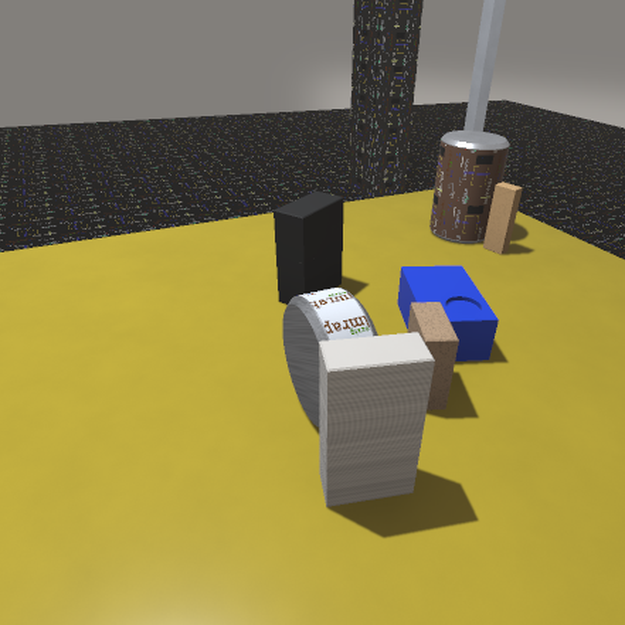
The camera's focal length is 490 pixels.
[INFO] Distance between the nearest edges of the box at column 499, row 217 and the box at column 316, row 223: 18.8cm
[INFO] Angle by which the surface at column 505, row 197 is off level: 89°
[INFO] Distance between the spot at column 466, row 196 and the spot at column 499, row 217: 4.2cm
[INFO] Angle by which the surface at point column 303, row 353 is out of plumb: 0°
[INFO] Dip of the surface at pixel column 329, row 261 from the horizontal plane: 90°
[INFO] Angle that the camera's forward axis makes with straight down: 58°
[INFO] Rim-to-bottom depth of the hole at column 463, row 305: 0.3cm
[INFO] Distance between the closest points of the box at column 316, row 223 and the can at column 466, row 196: 16.4cm
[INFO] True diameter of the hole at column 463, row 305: 2.8cm
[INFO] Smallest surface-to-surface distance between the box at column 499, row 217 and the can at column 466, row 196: 0.8cm
